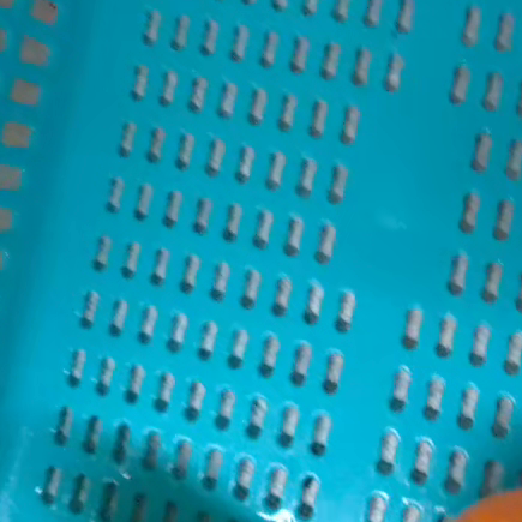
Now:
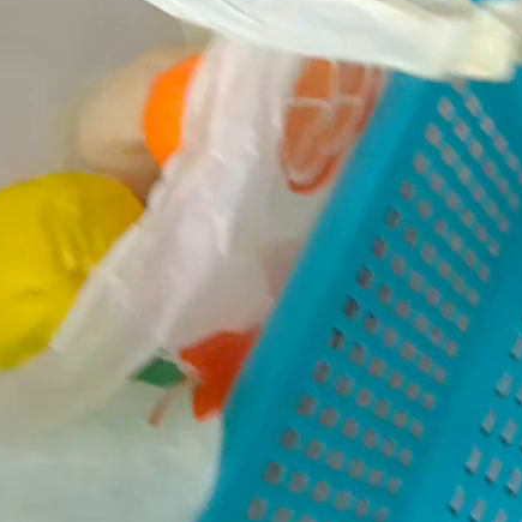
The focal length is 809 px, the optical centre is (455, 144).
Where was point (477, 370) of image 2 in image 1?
out of view
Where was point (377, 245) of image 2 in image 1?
out of view
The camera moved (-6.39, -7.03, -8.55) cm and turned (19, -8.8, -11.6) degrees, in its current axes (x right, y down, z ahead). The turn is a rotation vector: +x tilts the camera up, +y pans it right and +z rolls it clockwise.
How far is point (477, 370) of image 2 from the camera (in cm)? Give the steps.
Same point in image 1: out of view, so can't triangulate
Estimated depth ≈ 33.4 cm
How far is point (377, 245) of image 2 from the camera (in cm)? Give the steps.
Same point in image 1: out of view, so can't triangulate
Estimated depth ≈ 27.5 cm
